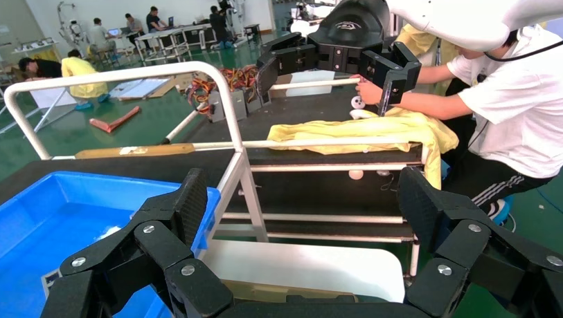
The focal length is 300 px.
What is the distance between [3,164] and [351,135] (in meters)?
3.390

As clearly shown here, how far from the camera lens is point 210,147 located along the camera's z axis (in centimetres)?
88.4

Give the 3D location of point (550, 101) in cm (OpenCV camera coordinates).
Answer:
(75.1, -16.2, 83.1)

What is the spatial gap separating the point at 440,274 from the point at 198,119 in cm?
148.4

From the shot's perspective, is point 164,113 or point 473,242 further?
point 164,113

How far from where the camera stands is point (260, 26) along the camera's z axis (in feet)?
18.420

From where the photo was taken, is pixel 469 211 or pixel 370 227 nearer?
pixel 469 211

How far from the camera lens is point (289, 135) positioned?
45.41 inches

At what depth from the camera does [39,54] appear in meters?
5.149

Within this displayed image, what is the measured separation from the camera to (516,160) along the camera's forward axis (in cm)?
98.5

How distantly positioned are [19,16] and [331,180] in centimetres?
632.3

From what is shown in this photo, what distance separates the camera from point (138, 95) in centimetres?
378.1

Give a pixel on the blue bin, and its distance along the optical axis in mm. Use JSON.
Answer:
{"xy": [32, 192], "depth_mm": 549}

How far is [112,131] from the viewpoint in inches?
121.10

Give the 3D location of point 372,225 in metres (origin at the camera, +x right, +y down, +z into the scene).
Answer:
(0.366, 0.265, 1.200)

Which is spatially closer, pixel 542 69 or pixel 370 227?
pixel 542 69

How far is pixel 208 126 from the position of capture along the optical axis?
1.399m

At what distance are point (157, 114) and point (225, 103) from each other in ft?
9.829
